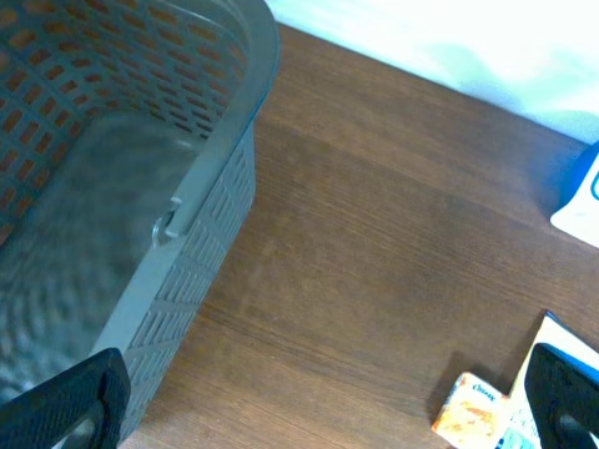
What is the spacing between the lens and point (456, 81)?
22.05 inches

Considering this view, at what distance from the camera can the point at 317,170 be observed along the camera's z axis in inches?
21.43

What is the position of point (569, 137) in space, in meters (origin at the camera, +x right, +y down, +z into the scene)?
(0.383, -0.123, 0.543)

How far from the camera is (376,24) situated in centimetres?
53.7

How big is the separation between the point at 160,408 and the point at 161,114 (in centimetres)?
35.0

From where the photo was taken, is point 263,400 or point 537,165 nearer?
point 263,400

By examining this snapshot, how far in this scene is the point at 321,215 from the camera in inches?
20.77

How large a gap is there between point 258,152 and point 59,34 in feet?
0.81

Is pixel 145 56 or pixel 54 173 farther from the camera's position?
pixel 54 173

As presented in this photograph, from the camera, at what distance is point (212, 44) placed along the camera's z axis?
333mm

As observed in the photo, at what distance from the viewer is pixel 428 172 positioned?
0.54 m

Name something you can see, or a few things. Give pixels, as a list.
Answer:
- grey mesh basket [200, 275]

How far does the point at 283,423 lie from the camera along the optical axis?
1.522 ft

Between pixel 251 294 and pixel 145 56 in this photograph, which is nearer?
pixel 145 56

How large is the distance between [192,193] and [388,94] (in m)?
0.41

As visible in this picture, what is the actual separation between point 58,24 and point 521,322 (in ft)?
1.97

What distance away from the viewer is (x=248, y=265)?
51.4cm

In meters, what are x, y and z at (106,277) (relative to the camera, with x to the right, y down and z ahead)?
(-0.225, 0.062, 0.490)
